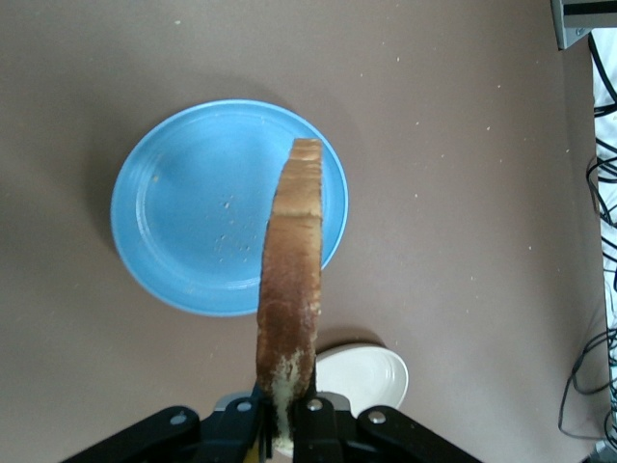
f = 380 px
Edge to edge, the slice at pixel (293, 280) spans 1.8 centimetres.
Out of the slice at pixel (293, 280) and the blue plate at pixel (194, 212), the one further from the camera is the blue plate.
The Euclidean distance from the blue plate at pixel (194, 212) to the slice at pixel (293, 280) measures 23.2 centimetres.
